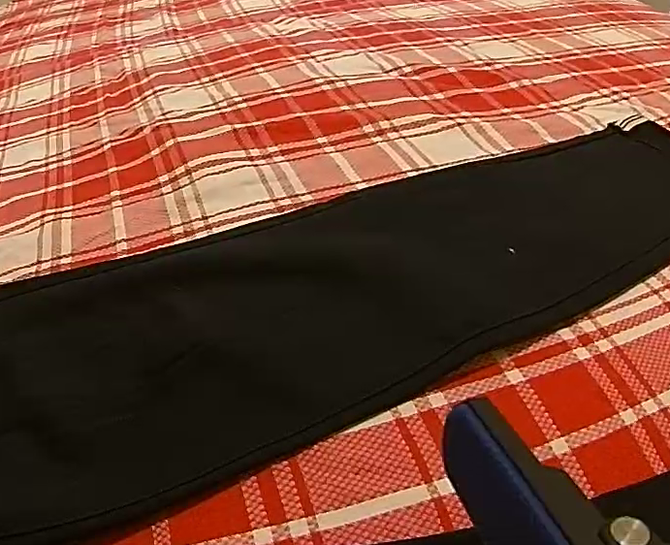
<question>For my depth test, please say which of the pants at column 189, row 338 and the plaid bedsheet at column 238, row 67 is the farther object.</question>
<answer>plaid bedsheet</answer>
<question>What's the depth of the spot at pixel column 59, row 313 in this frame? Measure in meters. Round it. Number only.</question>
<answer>0.32</answer>
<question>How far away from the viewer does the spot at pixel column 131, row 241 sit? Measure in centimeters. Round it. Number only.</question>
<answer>37</answer>
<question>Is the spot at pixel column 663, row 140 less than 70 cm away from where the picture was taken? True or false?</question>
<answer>true</answer>
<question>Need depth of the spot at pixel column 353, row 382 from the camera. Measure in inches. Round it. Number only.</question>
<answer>11</answer>
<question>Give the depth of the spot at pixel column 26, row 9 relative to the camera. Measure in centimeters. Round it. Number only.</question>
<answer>100</answer>
